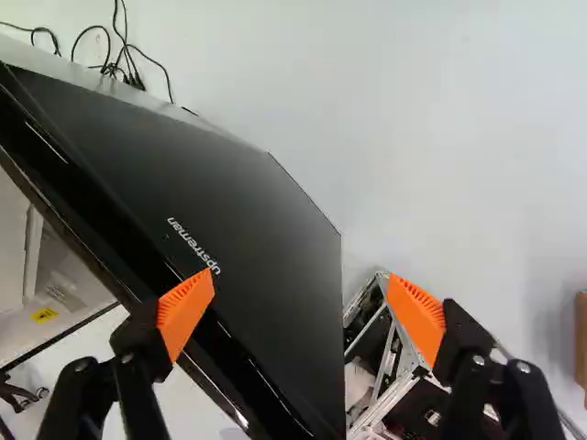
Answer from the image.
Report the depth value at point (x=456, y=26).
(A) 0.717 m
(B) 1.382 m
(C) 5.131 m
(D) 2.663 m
(A) 0.717 m
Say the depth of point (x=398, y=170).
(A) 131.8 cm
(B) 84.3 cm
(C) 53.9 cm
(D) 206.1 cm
(B) 84.3 cm
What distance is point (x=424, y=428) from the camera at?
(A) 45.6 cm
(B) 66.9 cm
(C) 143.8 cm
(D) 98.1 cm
(A) 45.6 cm
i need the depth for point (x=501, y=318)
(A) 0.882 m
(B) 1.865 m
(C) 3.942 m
(A) 0.882 m
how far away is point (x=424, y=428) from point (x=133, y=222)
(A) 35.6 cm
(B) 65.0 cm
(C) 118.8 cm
(B) 65.0 cm
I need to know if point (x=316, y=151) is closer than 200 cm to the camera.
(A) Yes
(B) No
(A) Yes
